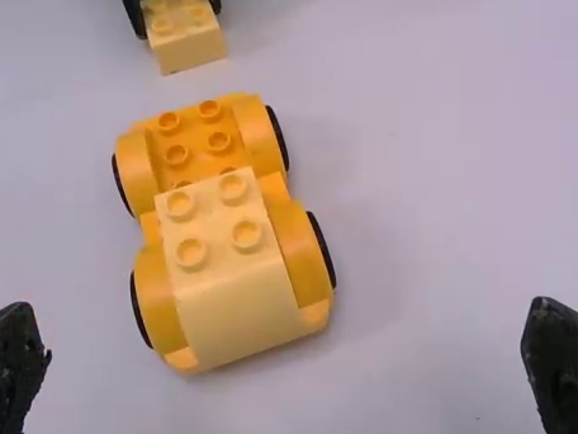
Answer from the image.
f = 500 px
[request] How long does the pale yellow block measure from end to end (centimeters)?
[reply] 5.2 cm
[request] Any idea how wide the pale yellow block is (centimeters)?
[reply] 3.0 cm
